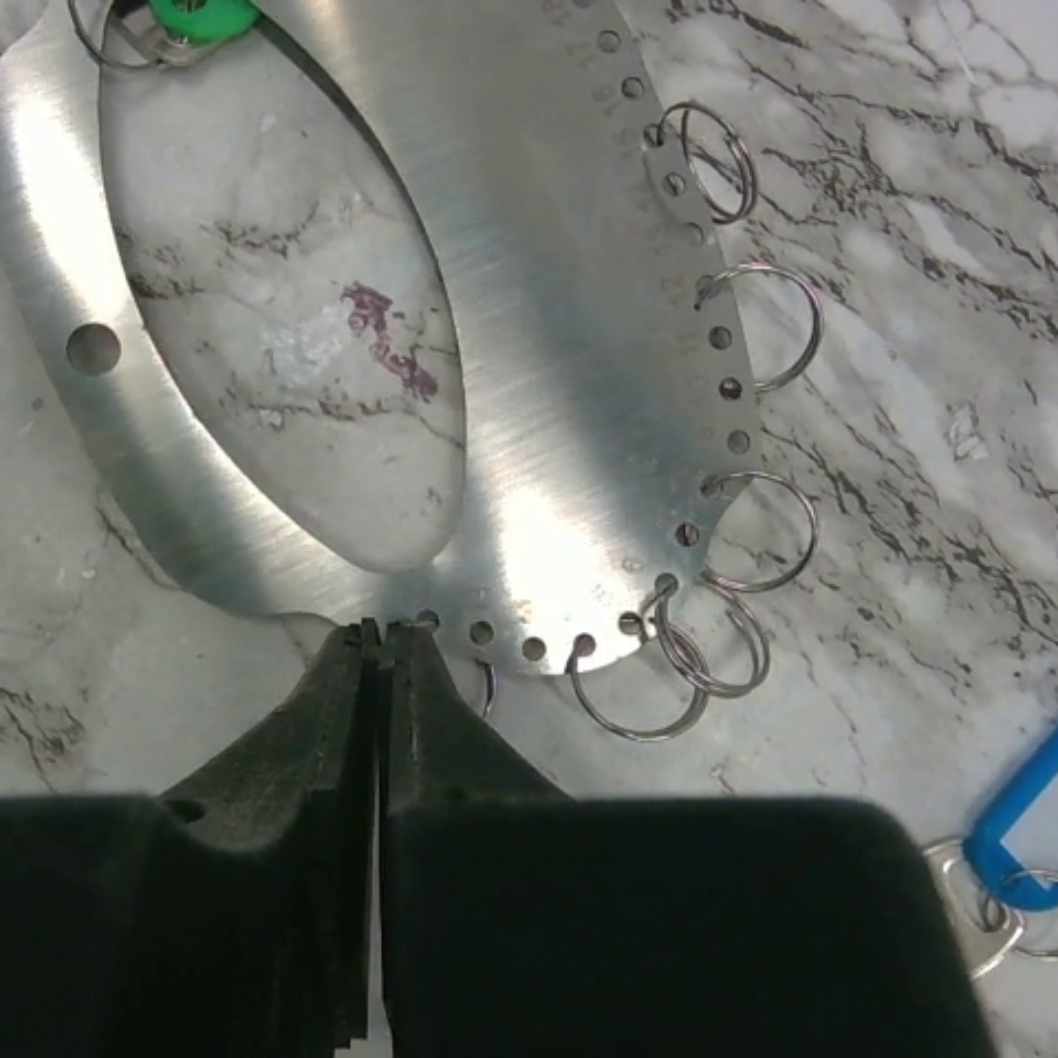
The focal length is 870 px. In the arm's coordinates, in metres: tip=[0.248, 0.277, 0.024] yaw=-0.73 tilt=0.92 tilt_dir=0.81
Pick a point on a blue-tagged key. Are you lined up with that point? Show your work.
Blue-tagged key: pixel (1056, 816)
Spot straight below the gripper: (390, 644)
Error right in the image ≈ 0.123 m
Error up in the image ≈ -0.034 m
Image right, in the arm's axes = (cos(yaw), sin(yaw)) = (cos(-0.73), sin(-0.73)) = (0.745, -0.667)
Image up, in the arm's axes = (-sin(yaw), cos(yaw)) = (0.667, 0.745)
Move = error right * image right + error up * image up = 0.123 * (0.745, -0.667) + (-0.034) * (0.667, 0.745) = (0.069, -0.107) m
New position = tip + move = (0.248, 0.277) + (0.069, -0.107) = (0.317, 0.170) m
Distance to move = sqrt(0.069^2 + (-0.107)^2) = 0.127 m
Lined up (within 0.02 m)? 0.127 >= 0.02, so no
